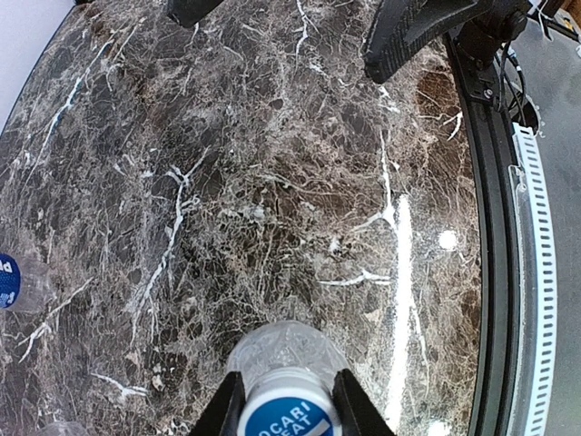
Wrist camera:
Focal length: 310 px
(1) Give the horizontal offset in the image from the fingertips to the glossy blue label at (283, 417). Report lengths in centimeters.
Solution: 0.2 cm to the left
(2) Estimate the distance from the camera to the glossy blue label at (283, 417). Report lengths in centimeters.
Solution: 7.3 cm
